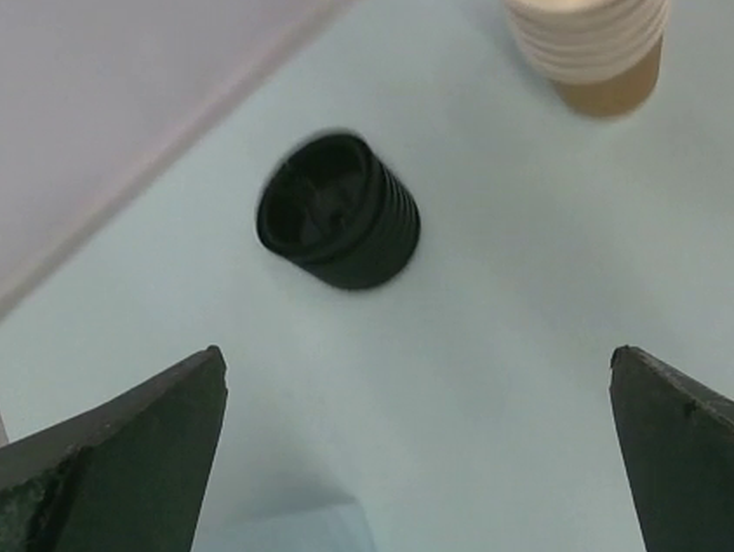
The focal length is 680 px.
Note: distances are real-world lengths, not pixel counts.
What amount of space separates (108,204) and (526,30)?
1.436ft

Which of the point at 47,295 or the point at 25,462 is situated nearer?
the point at 25,462

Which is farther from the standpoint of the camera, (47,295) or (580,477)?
(47,295)

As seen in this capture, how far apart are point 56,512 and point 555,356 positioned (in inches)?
14.71

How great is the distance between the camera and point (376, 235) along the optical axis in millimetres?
425

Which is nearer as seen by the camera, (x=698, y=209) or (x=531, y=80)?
(x=698, y=209)

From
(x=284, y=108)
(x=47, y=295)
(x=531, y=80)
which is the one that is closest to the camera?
(x=531, y=80)

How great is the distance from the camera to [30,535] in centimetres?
7.9

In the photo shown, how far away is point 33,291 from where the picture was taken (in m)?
0.653

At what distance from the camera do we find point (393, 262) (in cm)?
46.0

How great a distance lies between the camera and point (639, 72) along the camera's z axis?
1.245 feet

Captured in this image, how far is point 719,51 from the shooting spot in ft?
1.382

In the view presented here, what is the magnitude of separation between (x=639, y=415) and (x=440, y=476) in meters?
0.328

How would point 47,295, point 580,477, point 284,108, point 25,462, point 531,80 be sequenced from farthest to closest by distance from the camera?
point 47,295
point 284,108
point 531,80
point 580,477
point 25,462

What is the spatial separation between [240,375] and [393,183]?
0.642 ft

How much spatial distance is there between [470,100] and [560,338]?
18.9 centimetres

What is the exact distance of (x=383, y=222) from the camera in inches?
16.77

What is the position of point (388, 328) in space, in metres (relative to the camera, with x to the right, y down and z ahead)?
(0.016, 0.037, 0.480)

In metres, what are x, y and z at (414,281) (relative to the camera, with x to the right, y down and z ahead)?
(0.034, 0.004, 0.479)

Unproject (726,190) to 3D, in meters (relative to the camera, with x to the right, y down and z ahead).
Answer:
(0.221, -0.053, 0.399)

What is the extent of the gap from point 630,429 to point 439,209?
0.361m

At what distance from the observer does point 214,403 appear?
0.145 m

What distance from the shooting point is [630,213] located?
0.423m
